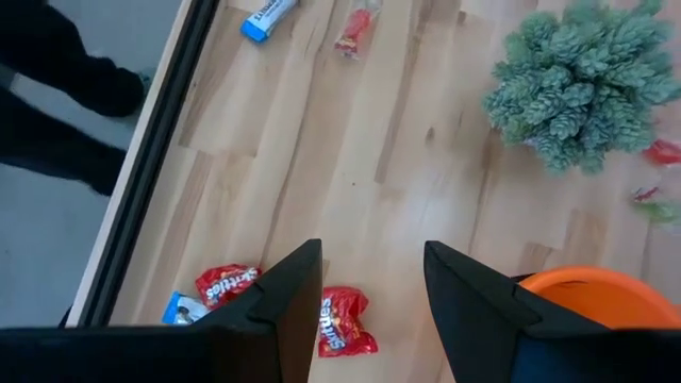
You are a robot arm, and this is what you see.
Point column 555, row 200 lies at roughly 37.7 cm from the camera.
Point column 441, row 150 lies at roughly 38.2 cm from the camera.
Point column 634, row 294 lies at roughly 24.0 cm from the camera.
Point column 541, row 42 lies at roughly 28.9 cm from the camera.
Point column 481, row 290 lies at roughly 7.2 cm from the camera.
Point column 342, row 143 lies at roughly 38.1 cm from the camera.
